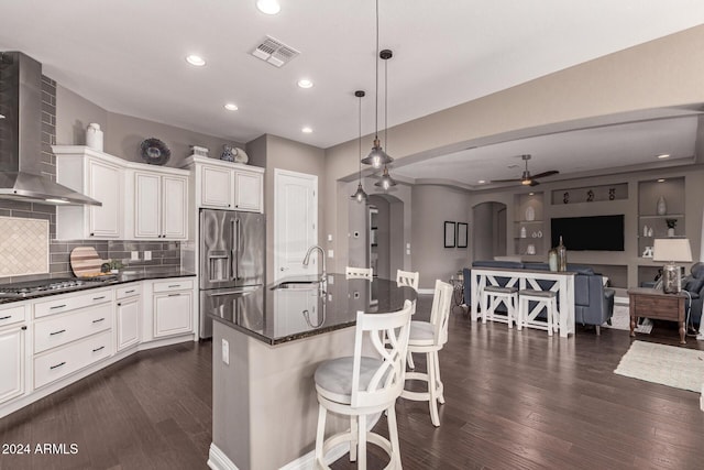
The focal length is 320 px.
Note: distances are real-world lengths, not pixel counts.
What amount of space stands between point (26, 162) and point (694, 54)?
18.8 feet

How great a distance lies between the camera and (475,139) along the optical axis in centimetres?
376

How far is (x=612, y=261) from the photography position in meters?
7.35

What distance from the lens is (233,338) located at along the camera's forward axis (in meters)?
1.84

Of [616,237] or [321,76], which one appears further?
[616,237]

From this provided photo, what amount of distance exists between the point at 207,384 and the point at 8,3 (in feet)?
10.8

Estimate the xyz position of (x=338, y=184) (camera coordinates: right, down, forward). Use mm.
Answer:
(-239, -879, 5633)

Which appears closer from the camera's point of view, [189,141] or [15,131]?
[15,131]

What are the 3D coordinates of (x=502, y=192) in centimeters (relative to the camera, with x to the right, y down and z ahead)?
(428, -122, 923)

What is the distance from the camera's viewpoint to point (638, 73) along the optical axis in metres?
2.73

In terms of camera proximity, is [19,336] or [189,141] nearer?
[19,336]

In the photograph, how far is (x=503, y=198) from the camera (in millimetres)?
9219

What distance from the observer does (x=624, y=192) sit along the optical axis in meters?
7.42

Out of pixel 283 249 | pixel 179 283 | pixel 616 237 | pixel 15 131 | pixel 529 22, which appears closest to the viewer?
pixel 529 22

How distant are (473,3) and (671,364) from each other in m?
4.14

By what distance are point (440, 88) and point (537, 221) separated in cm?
667

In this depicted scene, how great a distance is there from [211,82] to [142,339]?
3110 mm

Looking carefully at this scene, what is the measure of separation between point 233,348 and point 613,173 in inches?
340

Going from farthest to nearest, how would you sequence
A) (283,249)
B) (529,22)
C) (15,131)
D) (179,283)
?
(283,249) → (179,283) → (15,131) → (529,22)

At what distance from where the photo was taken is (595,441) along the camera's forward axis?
7.11 feet

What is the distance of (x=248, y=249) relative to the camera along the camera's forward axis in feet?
15.5

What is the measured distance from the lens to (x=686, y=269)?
658cm

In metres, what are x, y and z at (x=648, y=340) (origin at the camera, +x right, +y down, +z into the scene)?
(3.97, 1.41, 4.34)
